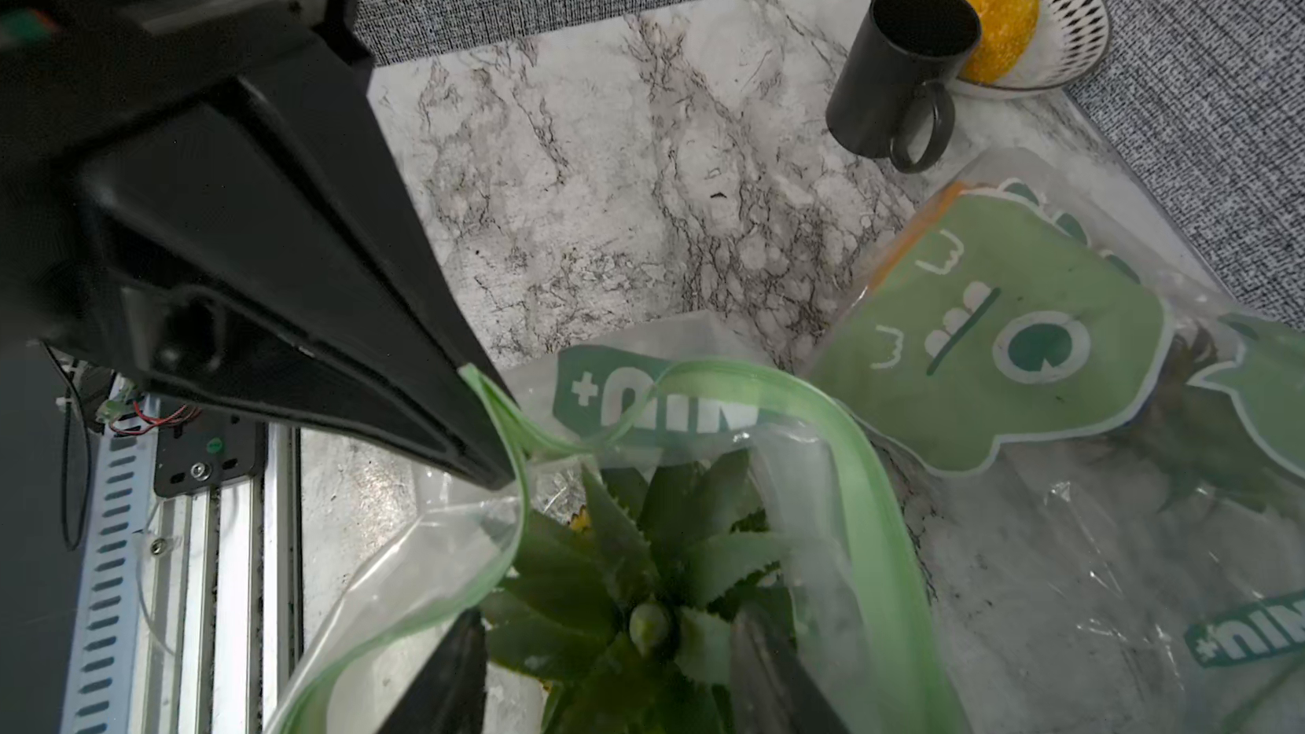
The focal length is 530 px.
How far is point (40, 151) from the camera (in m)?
0.065
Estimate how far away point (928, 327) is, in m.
0.314
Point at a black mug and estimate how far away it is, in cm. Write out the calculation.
Position in the image: (920, 27)
Endpoints: (849, 51), (946, 88)
Size in the image = sqrt((946 - 849)**2 + (88 - 51)**2) = 104 px
Real size ~ 7.9 cm
Distance = focal length * real size / size in the image = 530 * 7.9 / 104 = 40.3 cm
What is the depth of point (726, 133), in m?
0.492
